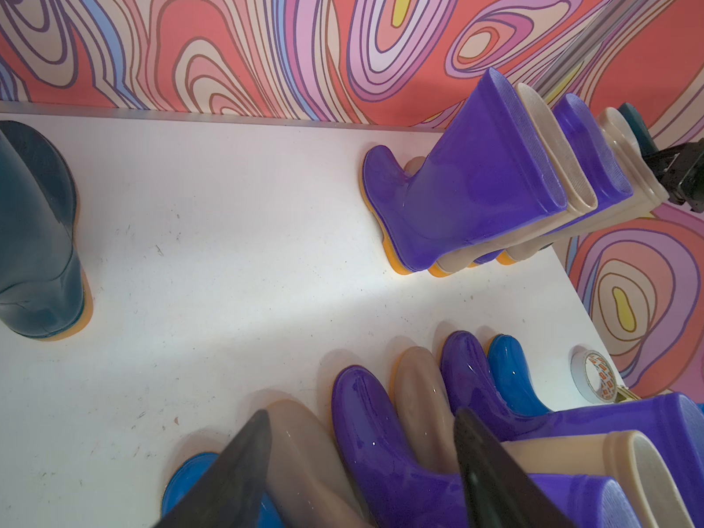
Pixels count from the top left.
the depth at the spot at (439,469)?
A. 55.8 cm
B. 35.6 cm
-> B
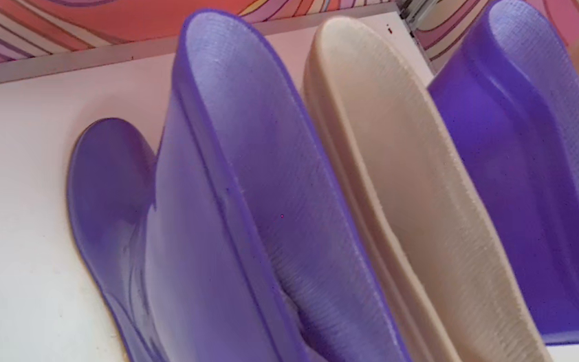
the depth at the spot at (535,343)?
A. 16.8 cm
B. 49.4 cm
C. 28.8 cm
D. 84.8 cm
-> A
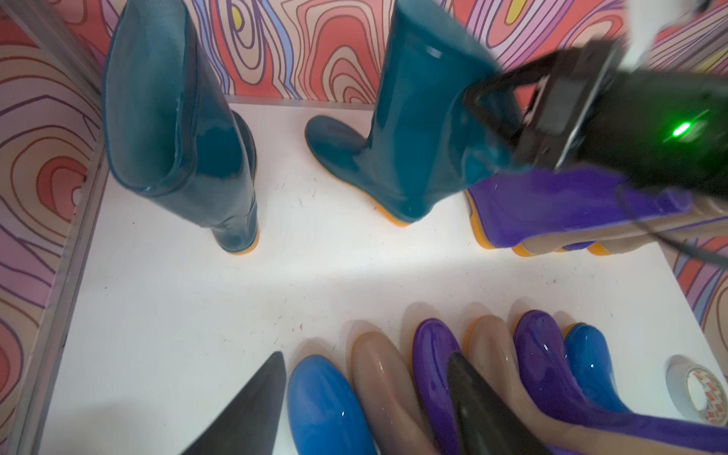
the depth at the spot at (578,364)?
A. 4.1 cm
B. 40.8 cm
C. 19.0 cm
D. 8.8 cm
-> B
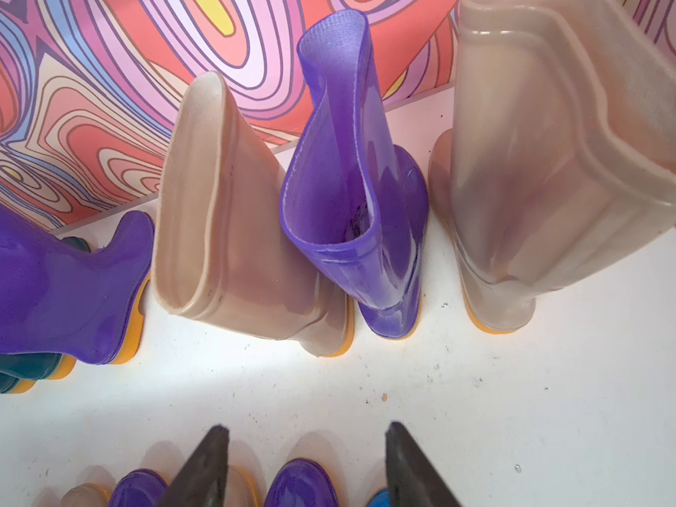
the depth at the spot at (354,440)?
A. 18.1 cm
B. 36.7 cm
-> B
